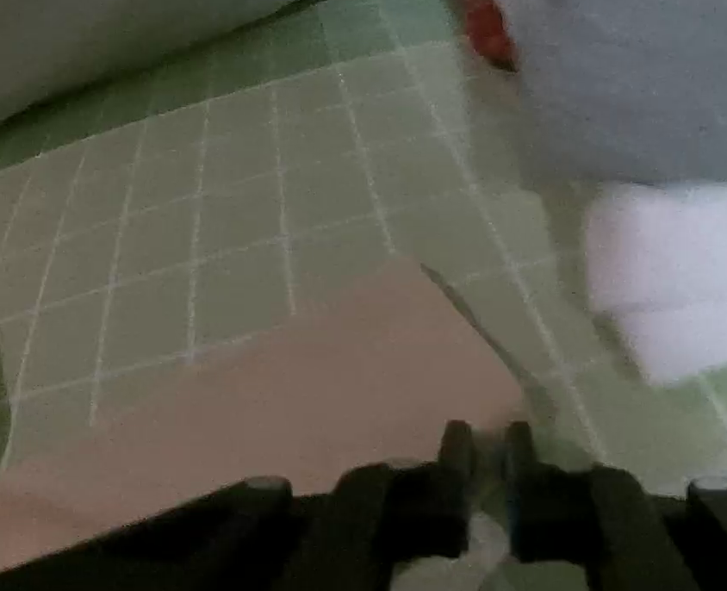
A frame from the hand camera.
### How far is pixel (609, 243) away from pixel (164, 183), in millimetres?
My estimate is 212 mm.

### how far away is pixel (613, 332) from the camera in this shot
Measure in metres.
It's 0.185 m away.

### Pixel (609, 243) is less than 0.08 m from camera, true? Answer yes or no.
no

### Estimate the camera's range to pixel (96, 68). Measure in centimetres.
36.3 cm or so.

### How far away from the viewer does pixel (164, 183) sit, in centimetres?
It's about 29.6 cm away.

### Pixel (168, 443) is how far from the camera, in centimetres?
About 18.4 cm from the camera.

